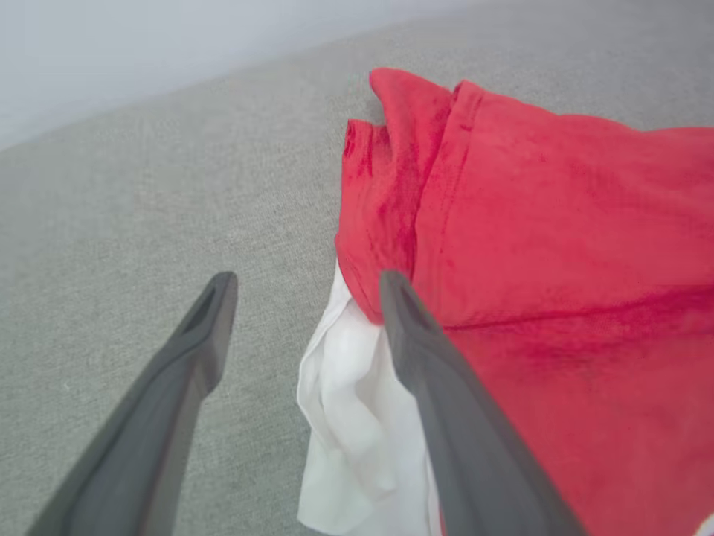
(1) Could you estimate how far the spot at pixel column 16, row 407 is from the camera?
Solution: 18.1 centimeters
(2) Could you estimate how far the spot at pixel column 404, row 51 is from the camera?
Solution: 31.7 centimeters
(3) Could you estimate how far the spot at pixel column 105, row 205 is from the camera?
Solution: 24.8 centimeters
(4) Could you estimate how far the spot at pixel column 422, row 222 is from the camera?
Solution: 20.3 centimeters
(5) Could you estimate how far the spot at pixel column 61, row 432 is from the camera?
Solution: 17.5 centimeters
